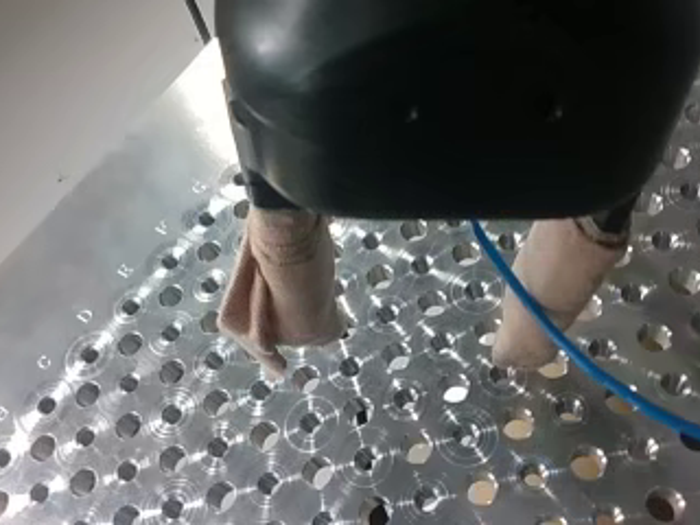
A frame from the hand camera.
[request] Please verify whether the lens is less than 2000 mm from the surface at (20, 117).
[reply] yes
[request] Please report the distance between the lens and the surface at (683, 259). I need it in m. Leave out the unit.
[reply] 0.188
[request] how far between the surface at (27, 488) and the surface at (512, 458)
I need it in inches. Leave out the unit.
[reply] 5.7
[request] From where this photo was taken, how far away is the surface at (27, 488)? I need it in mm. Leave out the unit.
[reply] 205
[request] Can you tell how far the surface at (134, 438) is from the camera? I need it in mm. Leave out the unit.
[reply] 204
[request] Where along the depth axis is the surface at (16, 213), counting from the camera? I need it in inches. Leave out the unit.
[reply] 50.7
